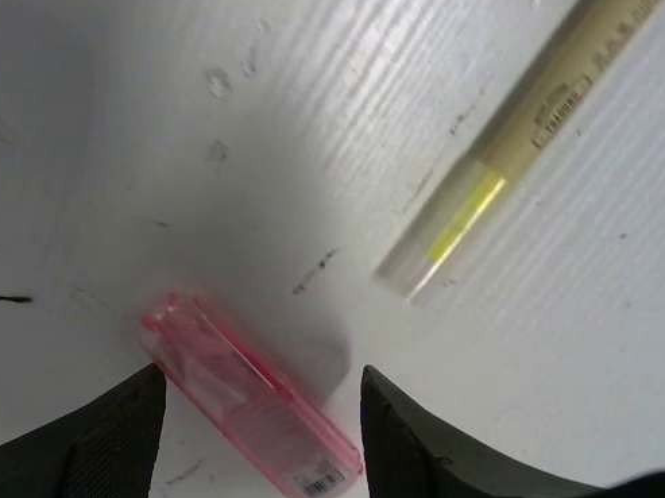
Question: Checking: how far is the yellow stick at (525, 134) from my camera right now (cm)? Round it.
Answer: 12cm

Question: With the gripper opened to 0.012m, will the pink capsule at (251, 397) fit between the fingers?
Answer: no

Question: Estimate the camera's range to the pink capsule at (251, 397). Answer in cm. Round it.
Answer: 15cm

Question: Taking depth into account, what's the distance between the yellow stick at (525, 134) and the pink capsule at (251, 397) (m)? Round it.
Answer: 0.10m

